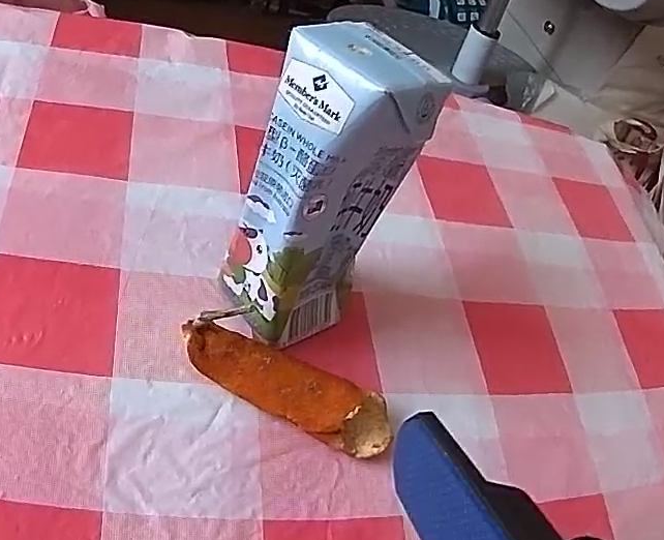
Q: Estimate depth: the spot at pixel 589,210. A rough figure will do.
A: The spot at pixel 589,210 sits about 43 cm away.
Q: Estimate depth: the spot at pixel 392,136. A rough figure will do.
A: The spot at pixel 392,136 sits about 21 cm away.
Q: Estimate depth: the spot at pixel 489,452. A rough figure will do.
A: The spot at pixel 489,452 sits about 28 cm away.
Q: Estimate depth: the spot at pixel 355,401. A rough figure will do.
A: The spot at pixel 355,401 sits about 24 cm away.
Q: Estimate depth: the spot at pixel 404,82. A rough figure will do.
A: The spot at pixel 404,82 sits about 20 cm away.
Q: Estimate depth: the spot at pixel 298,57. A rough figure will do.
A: The spot at pixel 298,57 sits about 20 cm away.
